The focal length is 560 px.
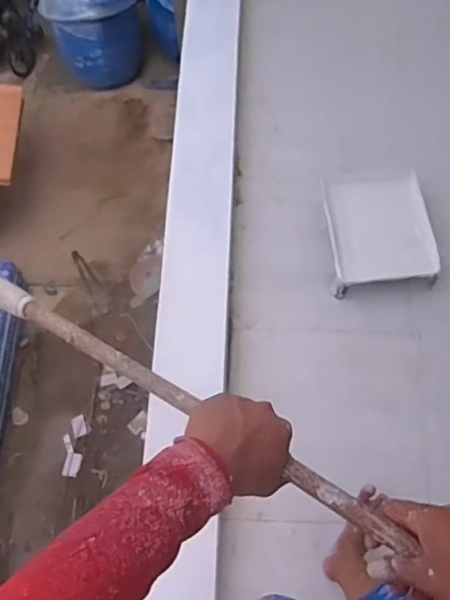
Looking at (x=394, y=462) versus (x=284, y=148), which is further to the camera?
(x=284, y=148)

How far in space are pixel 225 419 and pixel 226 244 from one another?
3.570 feet

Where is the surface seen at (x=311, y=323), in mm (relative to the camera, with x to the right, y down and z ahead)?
(234, 67, 1499)

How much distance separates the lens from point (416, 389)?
1.40 meters

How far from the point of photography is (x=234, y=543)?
1272 millimetres

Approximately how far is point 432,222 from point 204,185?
2.061 ft

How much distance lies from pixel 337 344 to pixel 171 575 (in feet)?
2.30

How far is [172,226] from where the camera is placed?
4.936 feet

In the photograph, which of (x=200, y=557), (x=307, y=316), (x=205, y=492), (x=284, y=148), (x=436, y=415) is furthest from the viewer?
(x=284, y=148)

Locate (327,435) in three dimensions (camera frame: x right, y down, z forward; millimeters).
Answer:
(270, 360, 1443)

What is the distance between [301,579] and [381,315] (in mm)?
689

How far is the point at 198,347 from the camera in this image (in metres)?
1.43

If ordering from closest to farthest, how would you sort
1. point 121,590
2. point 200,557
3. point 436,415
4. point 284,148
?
point 121,590
point 200,557
point 436,415
point 284,148

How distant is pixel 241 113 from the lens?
72.89 inches

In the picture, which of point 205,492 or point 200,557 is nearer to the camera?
point 205,492

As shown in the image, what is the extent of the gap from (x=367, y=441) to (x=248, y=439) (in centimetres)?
103.9

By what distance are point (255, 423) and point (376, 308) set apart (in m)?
1.07

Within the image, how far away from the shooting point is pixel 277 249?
1563 mm

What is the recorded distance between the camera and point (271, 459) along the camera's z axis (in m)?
0.48

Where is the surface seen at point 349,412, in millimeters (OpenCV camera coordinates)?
(327, 297, 1437)

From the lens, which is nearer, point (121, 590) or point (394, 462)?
point (121, 590)

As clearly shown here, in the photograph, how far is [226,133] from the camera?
1.68 meters

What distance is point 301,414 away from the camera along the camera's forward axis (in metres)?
1.47
